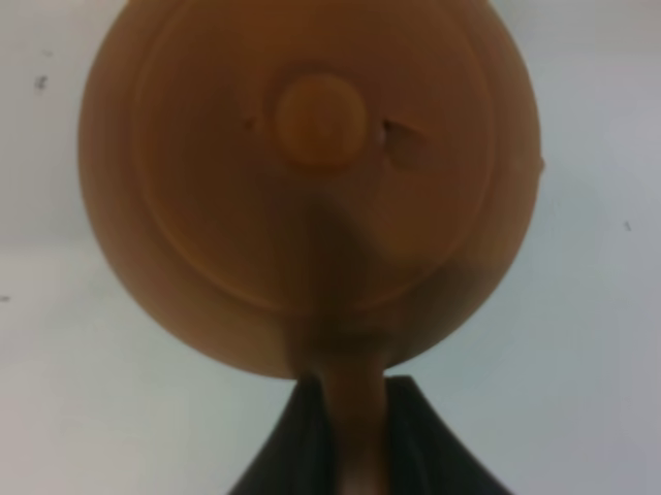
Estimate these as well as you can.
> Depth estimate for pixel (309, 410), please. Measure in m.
0.101 metres
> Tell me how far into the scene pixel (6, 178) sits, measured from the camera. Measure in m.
0.183 metres
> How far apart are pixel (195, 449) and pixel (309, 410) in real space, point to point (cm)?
19.7 centimetres
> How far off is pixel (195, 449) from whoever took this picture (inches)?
11.0 inches
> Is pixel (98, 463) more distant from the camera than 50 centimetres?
no
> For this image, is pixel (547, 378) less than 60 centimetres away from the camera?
yes
